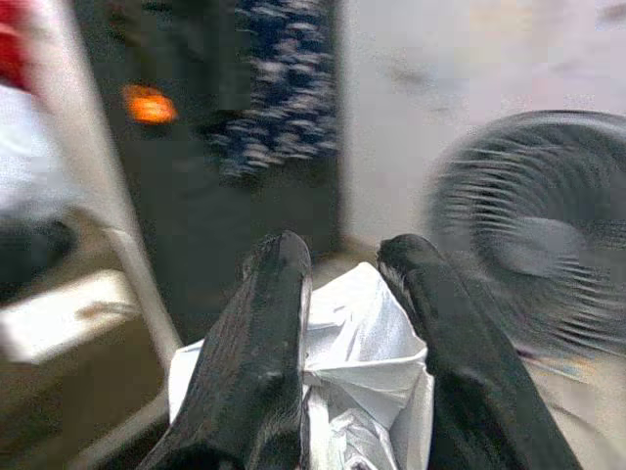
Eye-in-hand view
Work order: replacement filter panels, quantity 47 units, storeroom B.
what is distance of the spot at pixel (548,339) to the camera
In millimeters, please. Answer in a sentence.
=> The camera is 424 mm from the spot at pixel (548,339).
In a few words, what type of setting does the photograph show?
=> Indoor room with pale wall
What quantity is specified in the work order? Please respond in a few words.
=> 47 units
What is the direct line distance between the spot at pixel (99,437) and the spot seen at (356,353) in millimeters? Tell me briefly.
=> roughly 438 mm
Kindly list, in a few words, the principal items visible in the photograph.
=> Crumpled white material, round fan, patterned blue cloth, orange object
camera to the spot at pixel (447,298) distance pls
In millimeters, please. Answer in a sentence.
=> The depth is 71 mm.
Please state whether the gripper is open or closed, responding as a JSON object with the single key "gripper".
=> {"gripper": "open"}
